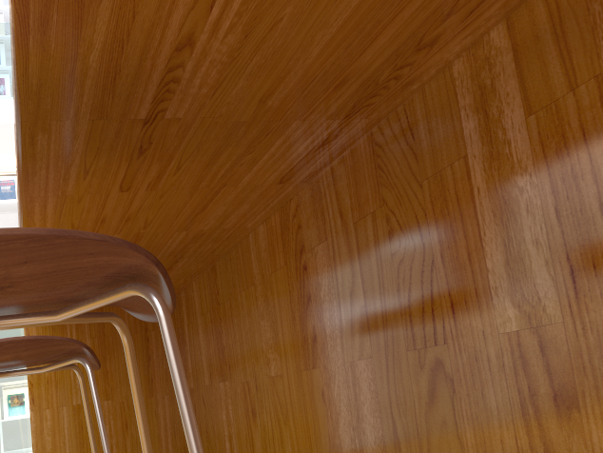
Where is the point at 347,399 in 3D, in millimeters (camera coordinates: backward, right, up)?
(-1304, 72, -267)

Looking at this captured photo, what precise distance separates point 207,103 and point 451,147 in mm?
278

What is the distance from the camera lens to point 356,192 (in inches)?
47.8

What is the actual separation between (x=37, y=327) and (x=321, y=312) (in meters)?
1.37

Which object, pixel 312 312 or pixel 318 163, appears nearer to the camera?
pixel 318 163

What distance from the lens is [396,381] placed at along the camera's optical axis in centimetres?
113

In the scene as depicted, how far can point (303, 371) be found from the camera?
4.93ft

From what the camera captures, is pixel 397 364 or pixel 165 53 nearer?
pixel 165 53

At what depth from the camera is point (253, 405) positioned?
1859mm

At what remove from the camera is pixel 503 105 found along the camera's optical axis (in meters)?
0.83

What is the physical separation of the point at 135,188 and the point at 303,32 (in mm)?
571

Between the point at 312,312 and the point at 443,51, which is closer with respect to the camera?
the point at 443,51

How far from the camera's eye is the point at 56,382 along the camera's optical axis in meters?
2.48

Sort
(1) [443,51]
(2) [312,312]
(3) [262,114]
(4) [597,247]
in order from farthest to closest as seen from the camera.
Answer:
(2) [312,312] > (3) [262,114] > (1) [443,51] > (4) [597,247]

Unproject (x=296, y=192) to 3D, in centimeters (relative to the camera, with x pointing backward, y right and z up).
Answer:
(-146, -1, 6)

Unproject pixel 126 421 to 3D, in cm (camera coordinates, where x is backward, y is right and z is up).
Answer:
(-252, -51, -57)

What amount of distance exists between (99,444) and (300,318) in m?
1.23

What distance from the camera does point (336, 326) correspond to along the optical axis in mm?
1331

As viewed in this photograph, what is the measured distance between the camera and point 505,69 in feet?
2.70

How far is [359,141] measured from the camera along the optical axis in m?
1.19

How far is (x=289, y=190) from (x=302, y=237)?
9 centimetres

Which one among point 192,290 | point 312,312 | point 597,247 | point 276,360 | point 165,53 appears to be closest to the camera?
point 597,247

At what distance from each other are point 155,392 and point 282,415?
39.1 inches
